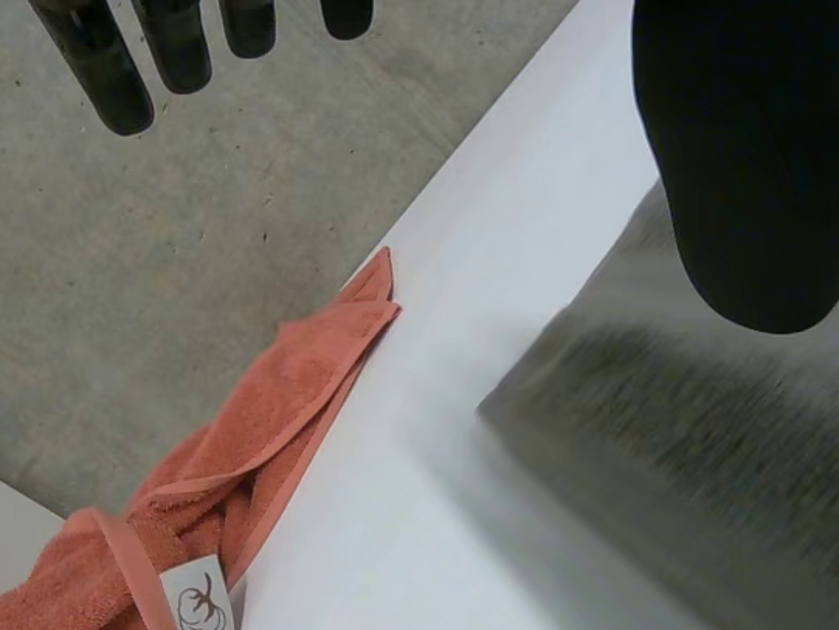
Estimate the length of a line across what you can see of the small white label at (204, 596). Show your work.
Physical size: about 3.1 cm
Opposite edges: (170, 607), (225, 591)
Apparent size = sqrt((225 - 170)^2 + (607 - 591)^2) = 57 px
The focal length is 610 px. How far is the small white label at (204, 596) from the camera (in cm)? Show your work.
Distance = focal length * physical size / apparent size = 610 * 3.1 / 57 = 33.2 cm
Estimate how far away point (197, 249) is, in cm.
63.7
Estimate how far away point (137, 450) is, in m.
0.649
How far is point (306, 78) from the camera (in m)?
0.640
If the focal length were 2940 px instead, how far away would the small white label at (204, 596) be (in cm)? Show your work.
Distance = focal length * physical size / apparent size = 2940 * 3.1 / 57 = 159.9 cm
